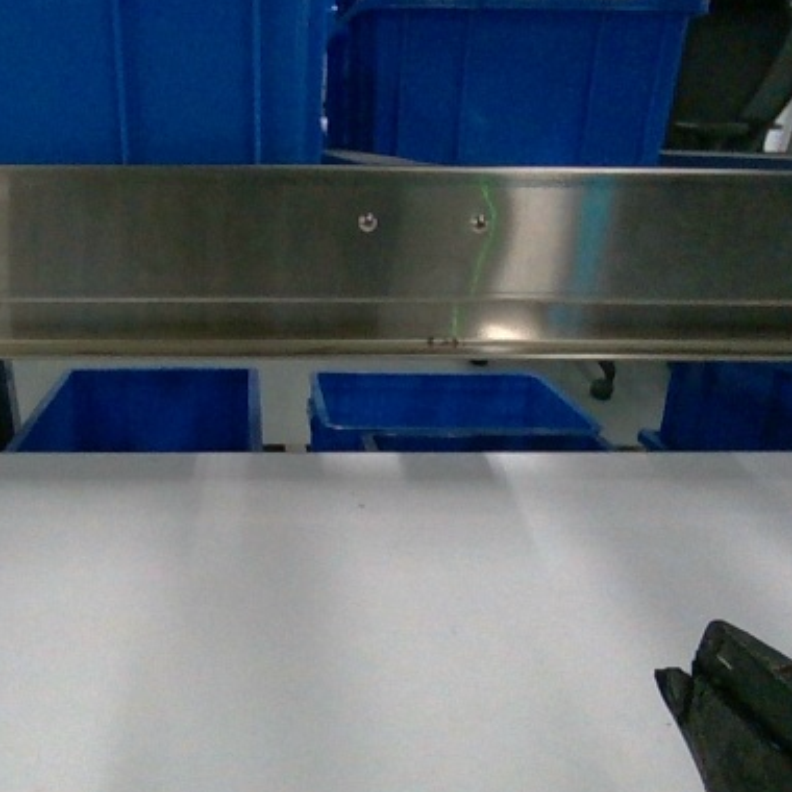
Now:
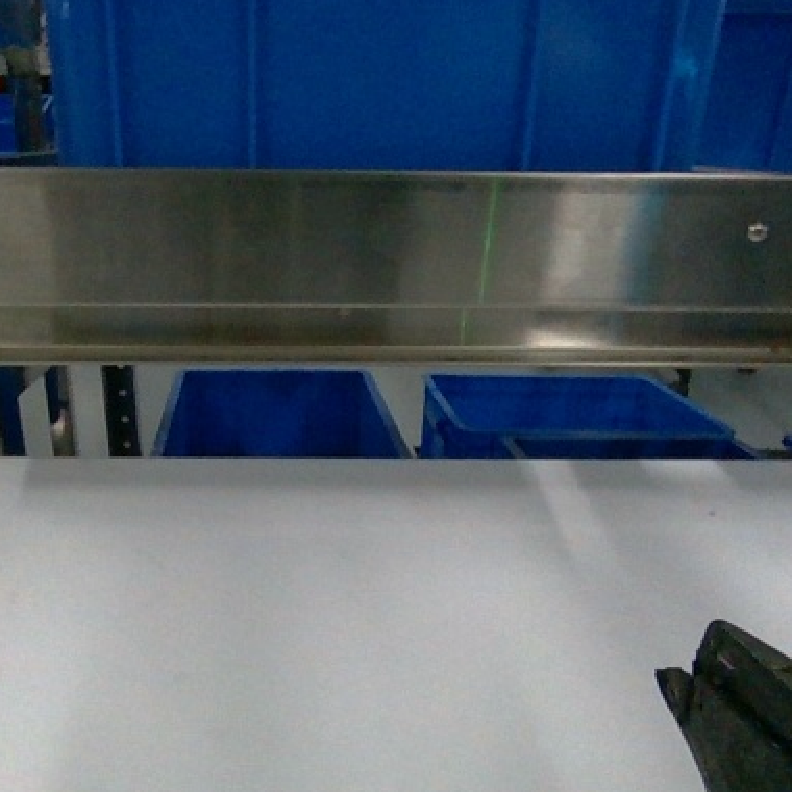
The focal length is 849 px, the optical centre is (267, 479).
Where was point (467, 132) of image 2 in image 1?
[64, 129]
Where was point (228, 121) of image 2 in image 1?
out of view
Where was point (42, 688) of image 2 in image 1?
out of view
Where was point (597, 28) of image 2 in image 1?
[175, 24]
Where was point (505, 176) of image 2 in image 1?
[95, 172]
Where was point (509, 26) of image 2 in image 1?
[86, 22]
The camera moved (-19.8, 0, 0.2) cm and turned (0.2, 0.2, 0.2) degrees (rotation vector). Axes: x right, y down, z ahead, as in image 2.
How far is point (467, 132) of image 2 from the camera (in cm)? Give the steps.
Match in image 1: (64, 129)
Lens distortion: small
With the camera's turn undone = (64, 129) rotated by (-0.2, -0.2, -0.2) degrees = (60, 133)
Parallax in x = 60 − 467 = -407 px
Pixels from centre = 60 − 267 = -207 px
Depth = (focal length × move right − pixels from centre × move ahead) / parallax = (849 × (-19.8) − (-207) × 0.2) / (-407) = (-16810.2 − (-41.4)) / (-407) = -16768.8 / (-407) = 41.2 cm
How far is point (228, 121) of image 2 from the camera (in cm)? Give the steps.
Match in image 1: out of view, so can't triangulate
Estimated depth ≈ 40.7 cm
